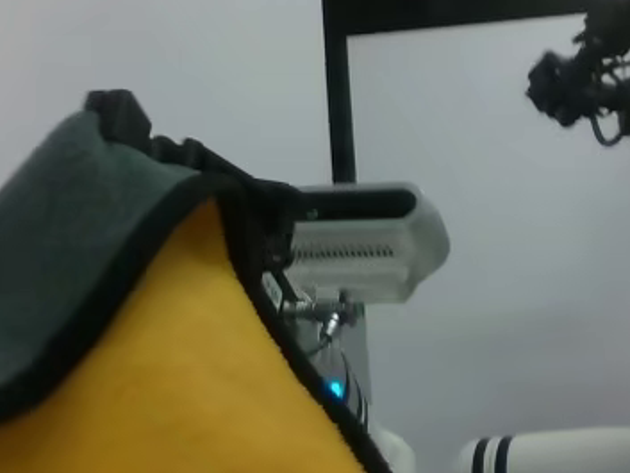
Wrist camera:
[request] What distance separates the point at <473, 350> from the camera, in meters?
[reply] about 1.53m
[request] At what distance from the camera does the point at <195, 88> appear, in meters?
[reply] about 0.98m
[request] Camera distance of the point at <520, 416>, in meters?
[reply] about 1.50m
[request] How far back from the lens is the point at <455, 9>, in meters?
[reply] about 3.59m
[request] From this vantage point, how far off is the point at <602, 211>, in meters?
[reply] about 1.60m
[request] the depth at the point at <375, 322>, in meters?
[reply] about 1.56m
